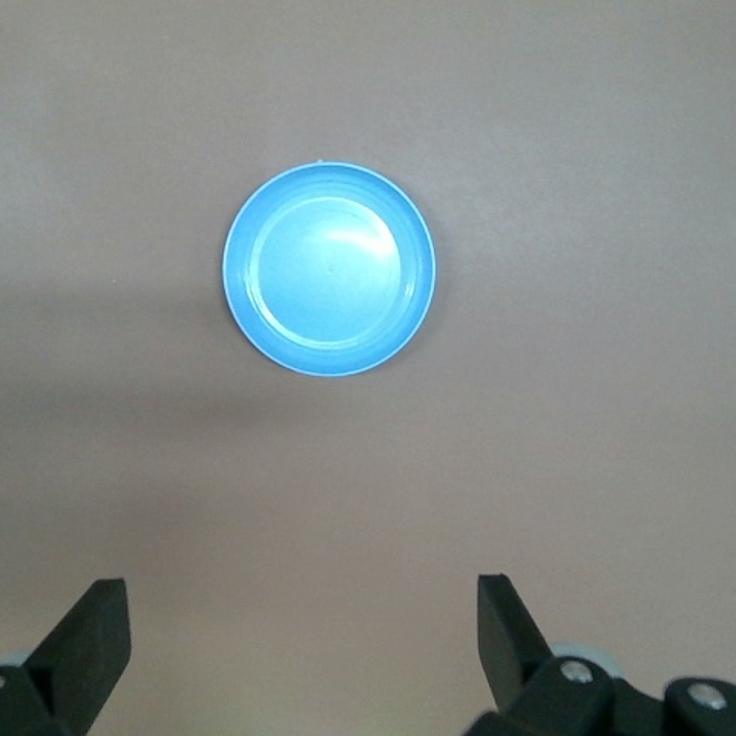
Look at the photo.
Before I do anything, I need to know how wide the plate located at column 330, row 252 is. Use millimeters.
198 mm.
